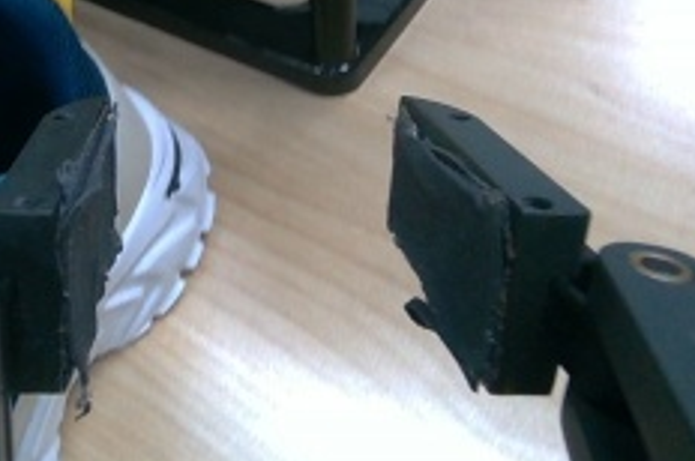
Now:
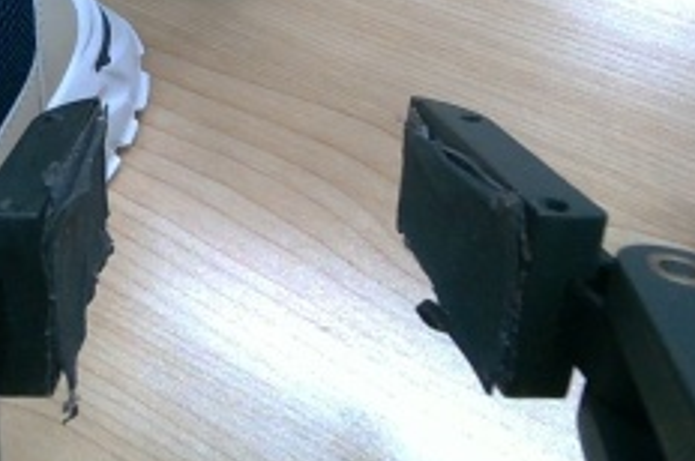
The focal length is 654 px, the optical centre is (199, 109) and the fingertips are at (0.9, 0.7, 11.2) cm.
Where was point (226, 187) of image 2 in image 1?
[288, 318]
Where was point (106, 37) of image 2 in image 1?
[176, 162]
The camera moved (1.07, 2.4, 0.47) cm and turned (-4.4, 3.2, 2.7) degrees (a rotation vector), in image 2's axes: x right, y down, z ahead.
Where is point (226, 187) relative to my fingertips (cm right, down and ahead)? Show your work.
Same point in image 1: (288, 318)
Lens distortion: small
Without the rotation = (288, 318) rotated by (4.4, -3.2, -2.7) degrees = (258, 259)
Disparity in y = 259 - 187 = 72 px
Pixels from centre = 259 - 109 = 150 px
Depth = (focal length · move down - pixels from centre · move ahead) / disparity = (654 · 2.4 - 150 · 0.47) / 72 = (1569.6 - 70.5) / 72 = 1499.1 / 72 = 20.8 cm
Right of the camera = (x - centre x) · depth / focal length = (226 - 199) · 20.8 / 654 = 0.9 cm
Down from the camera = (y - centre y) · depth / focal length = (187 - 109) · 20.8 / 654 = 2.5 cm
Offset = (right, down, depth) - fingertips = (0.9, 2.5, 20.8) - (0.9, 0.7, 11.2) = (0.0, 1.8, 9.6) cm
Is that point where the fingertips would close? no
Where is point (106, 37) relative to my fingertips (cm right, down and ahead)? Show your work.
Same point in image 1: (176, 162)
Lens distortion: small
Without the rotation = (176, 162) rotated by (4.4, -3.2, -2.7) degrees = (141, 114)
Disparity in y = 114 - 37 = 77 px
Pixels from centre = 114 - 109 = 5 px
Depth = (focal length · move down - pixels from centre · move ahead) / disparity = (654 · 2.4 - 5 · 0.47) / 77 = (1569.6 - 2.35) / 77 = 1567.25 / 77 = 20.4 cm
Right of the camera = (x - centre x) · depth / focal length = (106 - 199) · 20.4 / 654 = -2.9 cm
Down from the camera = (y - centre y) · depth / focal length = (37 - 109) · 20.4 / 654 = -2.2 cm
Offset = (right, down, depth) - fingertips = (-2.9, -2.2, 20.4) - (0.9, 0.7, 11.2) = (-3.8, -2.9, 9.2) cm
Is that point where the fingertips would close? no
